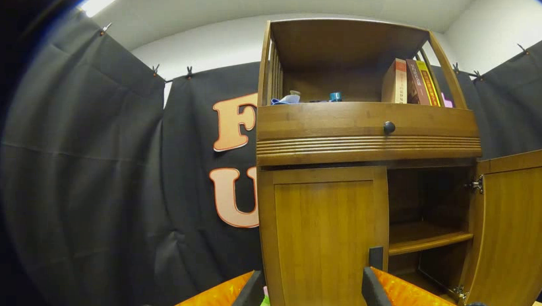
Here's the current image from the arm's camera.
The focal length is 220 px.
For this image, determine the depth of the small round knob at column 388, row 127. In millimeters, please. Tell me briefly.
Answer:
Roughly 391 mm from the viewpoint.
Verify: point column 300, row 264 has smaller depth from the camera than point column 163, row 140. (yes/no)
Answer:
Yes.
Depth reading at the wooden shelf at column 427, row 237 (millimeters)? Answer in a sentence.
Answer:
It's about 405 mm away.
